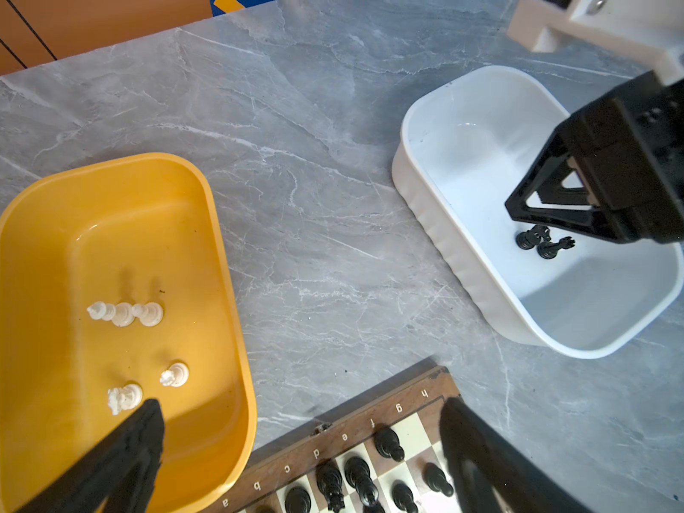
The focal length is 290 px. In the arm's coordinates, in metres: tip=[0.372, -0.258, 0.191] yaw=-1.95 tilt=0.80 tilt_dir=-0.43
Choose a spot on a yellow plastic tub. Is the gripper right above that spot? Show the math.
Yellow plastic tub: pixel (109, 234)
Spot straight below the gripper: (289, 379)
Gap right in the picture ~ -0.178 m
Gap up in the picture ~ 0.125 m
Picture right, in the arm's axes = (cos(yaw), sin(yaw)) = (cos(-1.95), sin(-1.95)) = (-0.370, -0.929)
Picture up, in the arm's axes = (-sin(yaw), cos(yaw)) = (0.929, -0.370)
Move = gap right * picture right + gap up * picture up = -0.178 * (-0.370, -0.929) + 0.125 * (0.929, -0.370) = (0.182, 0.119) m
Target = tip + move = (0.372, -0.258) + (0.182, 0.119) = (0.554, -0.139) m
Distance to move = sqrt(0.182**2 + 0.119**2) = 0.217 m
Lined up (within 0.02 m)? 0.217 >= 0.02, so no
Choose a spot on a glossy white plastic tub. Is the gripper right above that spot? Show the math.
Glossy white plastic tub: pixel (576, 303)
Spot straight below the gripper: (289, 379)
Gap right in the picture ~ 0.288 m
Gap up in the picture ~ 0.063 m
Picture right, in the arm's axes = (cos(yaw), sin(yaw)) = (cos(-1.95), sin(-1.95)) = (-0.370, -0.929)
Picture up, in the arm's axes = (-sin(yaw), cos(yaw)) = (0.929, -0.370)
Move = gap right * picture right + gap up * picture up = 0.288 * (-0.370, -0.929) + 0.063 * (0.929, -0.370) = (-0.048, -0.291) m
Target = tip + move = (0.372, -0.258) + (-0.048, -0.291) = (0.324, -0.549) m
Distance to move = sqrt((-0.048)**2 + (-0.291)**2) = 0.295 m
Lined up (within 0.02 m)? 0.295 >= 0.02, so no
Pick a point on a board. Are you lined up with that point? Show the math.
Board: pixel (408, 408)
Spot straight below the gripper: (289, 379)
Gap right in the picture ~ 0.101 m
Gap up in the picture ~ -0.022 m
Picture right, in the arm's axes = (cos(yaw), sin(yaw)) = (cos(-1.95), sin(-1.95)) = (-0.370, -0.929)
Picture up, in the arm's axes = (-sin(yaw), cos(yaw)) = (0.929, -0.370)
Move = gap right * picture right + gap up * picture up = 0.101 * (-0.370, -0.929) + (-0.022) * (0.929, -0.370) = (-0.058, -0.086) m
Target = tip + move = (0.372, -0.258) + (-0.058, -0.086) = (0.314, -0.344) m
Distance to move = sqrt((-0.058)**2 + (-0.086)**2) = 0.104 m
Lined up (within 0.02 m)? 0.104 >= 0.02, so no
